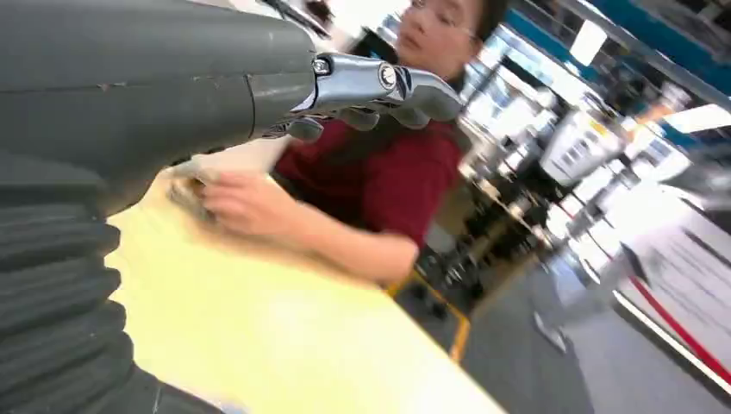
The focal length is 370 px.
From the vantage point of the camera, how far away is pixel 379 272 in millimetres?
611

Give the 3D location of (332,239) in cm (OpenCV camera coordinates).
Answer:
(-5.9, 4.6, 56.3)

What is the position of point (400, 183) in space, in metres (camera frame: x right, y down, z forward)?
(0.052, -0.046, 0.665)

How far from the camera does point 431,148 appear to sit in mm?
681

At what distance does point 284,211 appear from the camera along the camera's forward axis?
51.7 cm

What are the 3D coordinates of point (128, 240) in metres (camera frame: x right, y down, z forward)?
(-0.278, 0.036, 0.420)

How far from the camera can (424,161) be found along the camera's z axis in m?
0.675

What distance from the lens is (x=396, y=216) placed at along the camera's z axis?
2.102 ft

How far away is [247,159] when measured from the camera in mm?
648

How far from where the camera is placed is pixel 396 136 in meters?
0.698

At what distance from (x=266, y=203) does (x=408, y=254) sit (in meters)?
0.251

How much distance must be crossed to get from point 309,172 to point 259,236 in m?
0.230

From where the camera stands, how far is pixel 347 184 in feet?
2.452

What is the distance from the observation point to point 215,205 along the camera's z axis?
48.1cm
